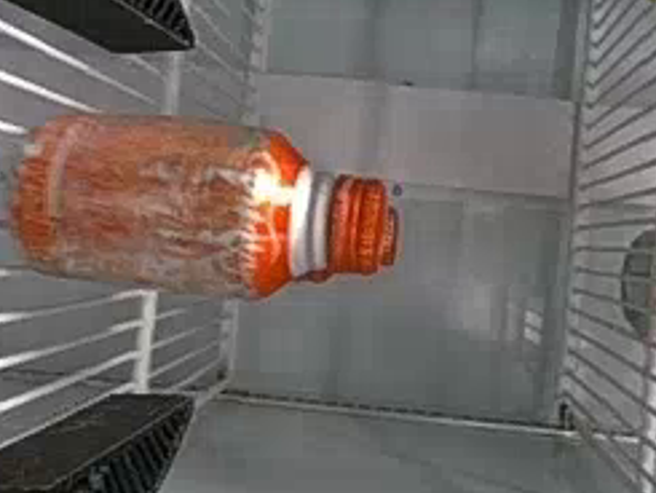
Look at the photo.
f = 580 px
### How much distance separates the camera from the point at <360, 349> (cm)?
approximately 50.9 centimetres

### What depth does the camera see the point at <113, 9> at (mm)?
approximately 154 millimetres

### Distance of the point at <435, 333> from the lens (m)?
approximately 0.500 metres

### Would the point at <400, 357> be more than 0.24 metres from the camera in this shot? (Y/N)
Y

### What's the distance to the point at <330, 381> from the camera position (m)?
approximately 0.511 metres

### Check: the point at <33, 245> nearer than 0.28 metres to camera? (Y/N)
Y

